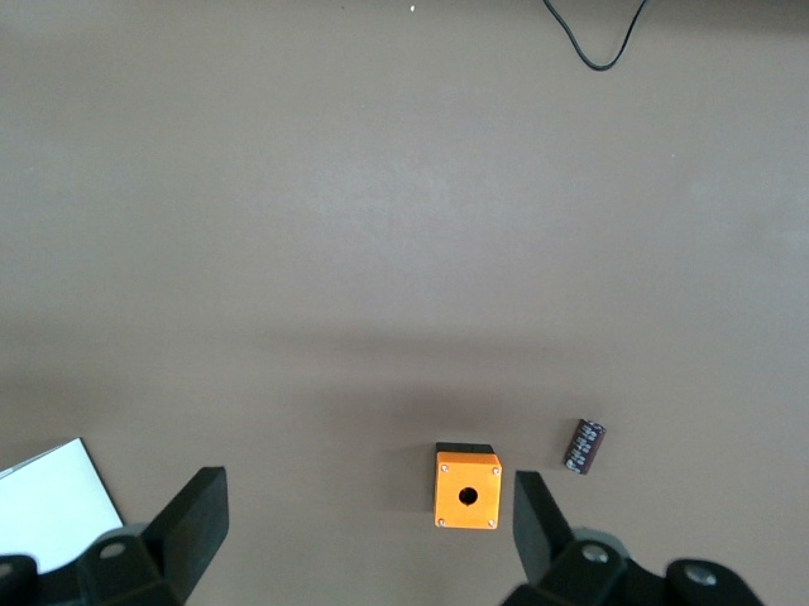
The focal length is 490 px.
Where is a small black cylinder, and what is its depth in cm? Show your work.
Location: (584, 446)
Opposite edges: (572, 470), (595, 421)
Size in the image = sqrt((595 - 572)^2 + (470 - 421)^2) = 54 px
True size ≈ 6.5 cm
Distance = focal length * true size / size in the image = 490 * 6.5 / 54 = 59.0 cm
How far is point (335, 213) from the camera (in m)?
0.584
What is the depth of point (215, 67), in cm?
56.7
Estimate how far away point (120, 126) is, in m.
0.574
